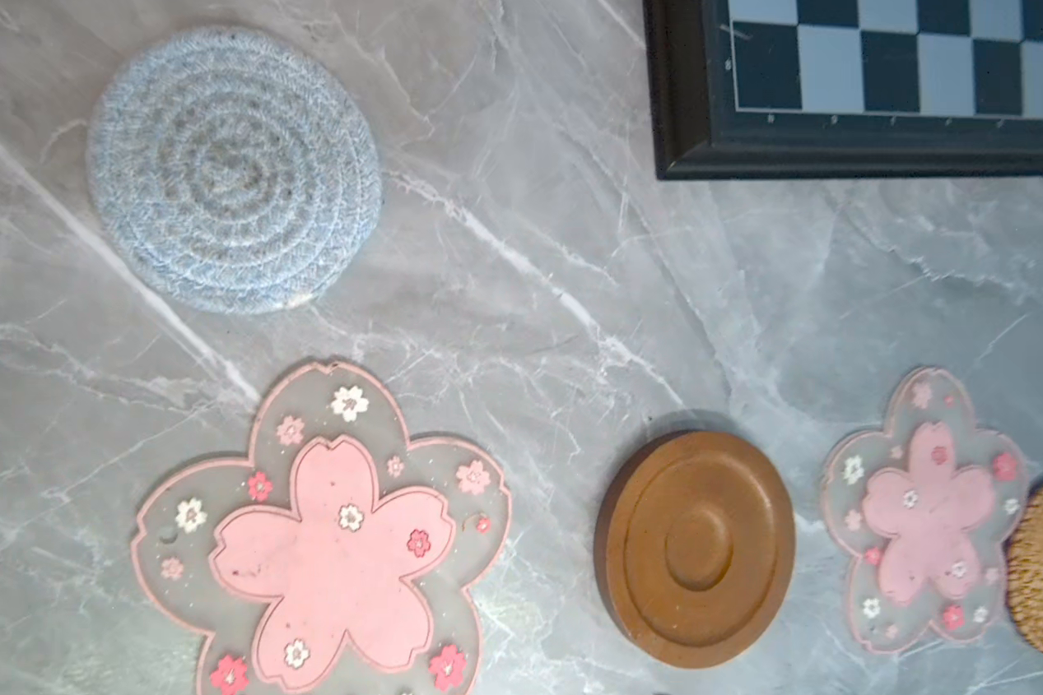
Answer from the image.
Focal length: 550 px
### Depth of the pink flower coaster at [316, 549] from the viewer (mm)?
Approx. 234 mm.

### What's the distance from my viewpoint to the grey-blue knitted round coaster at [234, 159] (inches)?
Approx. 8.5 in.

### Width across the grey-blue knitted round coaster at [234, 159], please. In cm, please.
Approx. 10.6 cm.

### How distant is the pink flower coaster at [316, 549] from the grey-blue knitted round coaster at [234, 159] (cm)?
Approx. 15.0 cm.

